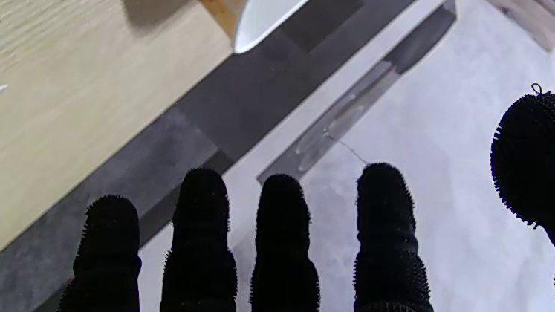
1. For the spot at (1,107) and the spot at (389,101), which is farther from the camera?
spot at (389,101)
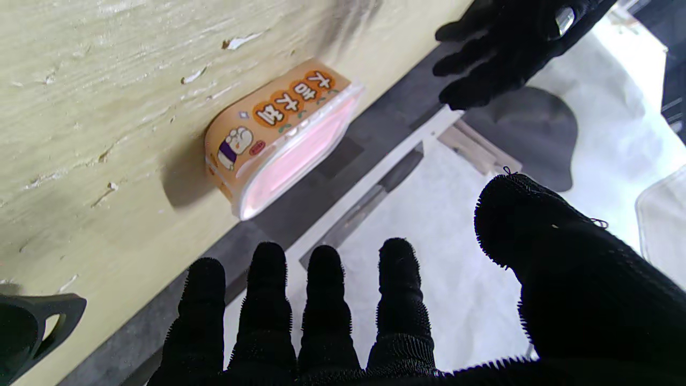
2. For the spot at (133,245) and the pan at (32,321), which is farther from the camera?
spot at (133,245)
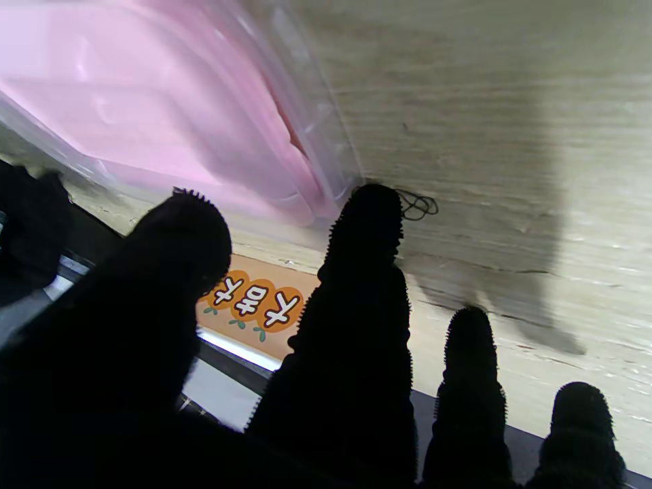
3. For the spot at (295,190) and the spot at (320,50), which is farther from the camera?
spot at (295,190)
